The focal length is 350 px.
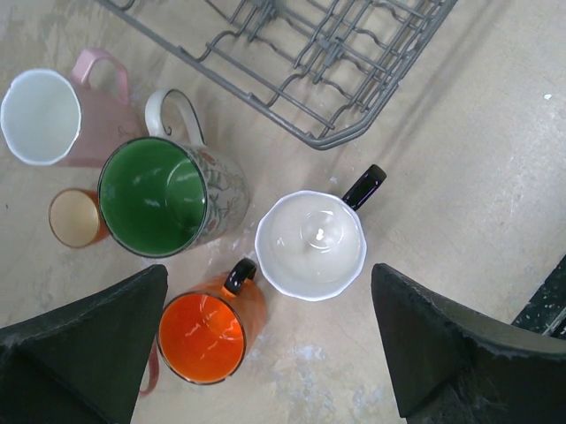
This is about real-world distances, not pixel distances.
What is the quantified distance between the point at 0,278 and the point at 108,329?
1.631 feet

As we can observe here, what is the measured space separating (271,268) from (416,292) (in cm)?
17.5

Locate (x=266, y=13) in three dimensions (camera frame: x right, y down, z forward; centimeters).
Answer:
(-2.1, -20.8, 35.2)

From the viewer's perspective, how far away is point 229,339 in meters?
0.39

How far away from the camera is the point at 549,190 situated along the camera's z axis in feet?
1.06

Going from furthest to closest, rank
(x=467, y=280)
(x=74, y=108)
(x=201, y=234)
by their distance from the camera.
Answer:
1. (x=467, y=280)
2. (x=74, y=108)
3. (x=201, y=234)

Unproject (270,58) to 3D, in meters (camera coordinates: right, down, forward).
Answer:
(-0.018, -0.165, 0.362)

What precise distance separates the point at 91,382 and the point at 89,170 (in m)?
0.39

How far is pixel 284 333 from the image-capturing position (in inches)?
15.22

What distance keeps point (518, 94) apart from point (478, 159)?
2.71 inches

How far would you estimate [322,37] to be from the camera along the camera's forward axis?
34.7 centimetres

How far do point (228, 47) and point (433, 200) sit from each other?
27.0 cm

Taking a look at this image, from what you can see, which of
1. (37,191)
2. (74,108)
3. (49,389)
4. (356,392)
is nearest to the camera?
(49,389)

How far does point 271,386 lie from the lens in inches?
15.55

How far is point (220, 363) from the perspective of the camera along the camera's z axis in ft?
1.10

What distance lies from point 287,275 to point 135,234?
14.7cm

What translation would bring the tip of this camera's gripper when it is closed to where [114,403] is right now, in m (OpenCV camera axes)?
(-0.044, 0.032, -0.046)

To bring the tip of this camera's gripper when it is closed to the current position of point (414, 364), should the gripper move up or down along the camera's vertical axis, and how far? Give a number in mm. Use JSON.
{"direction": "down", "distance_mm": 19}

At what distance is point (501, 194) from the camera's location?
331 mm

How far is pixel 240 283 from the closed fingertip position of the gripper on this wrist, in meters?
0.17

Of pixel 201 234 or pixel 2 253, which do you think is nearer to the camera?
pixel 201 234

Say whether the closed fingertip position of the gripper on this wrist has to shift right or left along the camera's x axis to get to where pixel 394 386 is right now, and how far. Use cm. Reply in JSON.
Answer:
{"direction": "right", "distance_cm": 4.6}

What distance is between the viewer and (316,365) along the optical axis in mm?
382

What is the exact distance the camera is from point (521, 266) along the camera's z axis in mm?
333

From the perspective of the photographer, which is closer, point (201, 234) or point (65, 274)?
point (201, 234)

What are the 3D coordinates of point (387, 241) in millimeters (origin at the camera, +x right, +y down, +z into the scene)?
(104, 27, 356)
